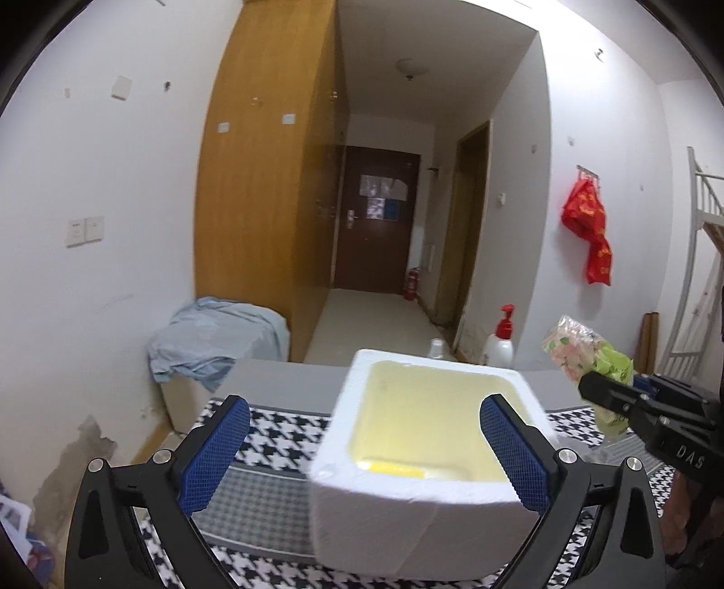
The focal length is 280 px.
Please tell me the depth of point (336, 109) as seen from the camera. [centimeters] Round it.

191 cm.

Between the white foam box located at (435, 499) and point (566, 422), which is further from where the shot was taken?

Point (566, 422).

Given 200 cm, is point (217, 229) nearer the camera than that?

Yes.

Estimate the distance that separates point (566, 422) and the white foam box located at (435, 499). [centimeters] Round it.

47 cm.

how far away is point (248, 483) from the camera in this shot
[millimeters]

271 mm.

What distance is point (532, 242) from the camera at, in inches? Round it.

52 in.

